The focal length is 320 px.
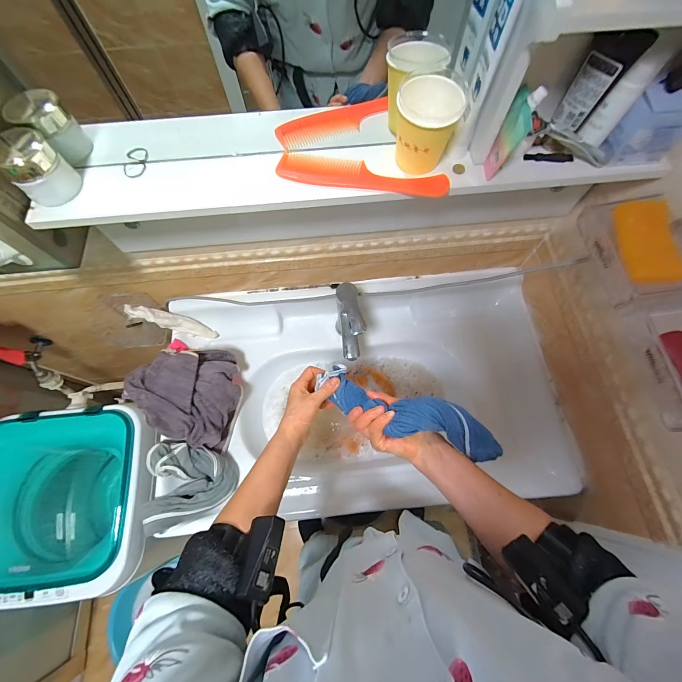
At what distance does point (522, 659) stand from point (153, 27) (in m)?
2.405

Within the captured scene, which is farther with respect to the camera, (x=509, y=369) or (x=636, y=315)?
(x=509, y=369)

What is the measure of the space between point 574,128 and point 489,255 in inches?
12.82

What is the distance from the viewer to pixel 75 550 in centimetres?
79.1

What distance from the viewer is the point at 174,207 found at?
1.461 ft

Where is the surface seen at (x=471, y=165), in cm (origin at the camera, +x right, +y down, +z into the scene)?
(16.7, -22.4, 40.3)

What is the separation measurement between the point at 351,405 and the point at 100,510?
3.272 feet

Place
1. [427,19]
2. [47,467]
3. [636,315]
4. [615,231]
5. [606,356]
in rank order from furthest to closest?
1. [47,467]
2. [427,19]
3. [606,356]
4. [615,231]
5. [636,315]

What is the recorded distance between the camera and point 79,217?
396mm

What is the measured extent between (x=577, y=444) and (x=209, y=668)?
67.9cm

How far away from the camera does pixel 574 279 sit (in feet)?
1.873

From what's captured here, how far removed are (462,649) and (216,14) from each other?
1043 mm

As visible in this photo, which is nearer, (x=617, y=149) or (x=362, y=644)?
(x=362, y=644)

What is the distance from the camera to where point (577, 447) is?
24.51 inches

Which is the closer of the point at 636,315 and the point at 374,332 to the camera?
the point at 636,315

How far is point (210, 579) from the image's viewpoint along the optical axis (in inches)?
11.74

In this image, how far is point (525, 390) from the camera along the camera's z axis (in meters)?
0.705

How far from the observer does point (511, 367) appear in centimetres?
72.8

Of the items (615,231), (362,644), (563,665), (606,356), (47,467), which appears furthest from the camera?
(47,467)

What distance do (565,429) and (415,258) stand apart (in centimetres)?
46.2

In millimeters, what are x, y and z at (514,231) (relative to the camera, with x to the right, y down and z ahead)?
(341, -215, 624)

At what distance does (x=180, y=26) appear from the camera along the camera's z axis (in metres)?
1.529

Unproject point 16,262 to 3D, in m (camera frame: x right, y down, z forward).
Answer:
(-0.447, -0.109, 0.436)
